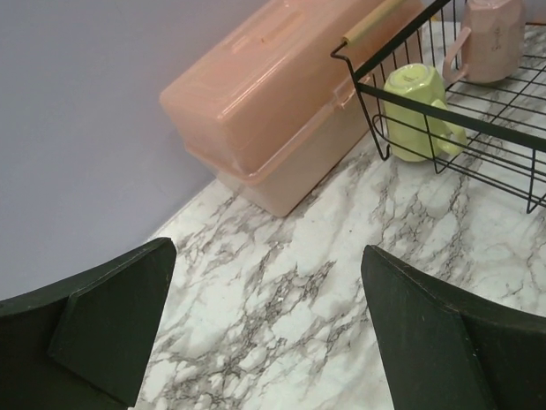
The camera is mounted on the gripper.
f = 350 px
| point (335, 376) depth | 38.1cm |
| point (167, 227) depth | 66.8cm |
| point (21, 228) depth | 53.7cm |
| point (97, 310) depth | 9.3cm |
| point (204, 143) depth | 51.1cm |
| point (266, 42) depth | 50.1cm |
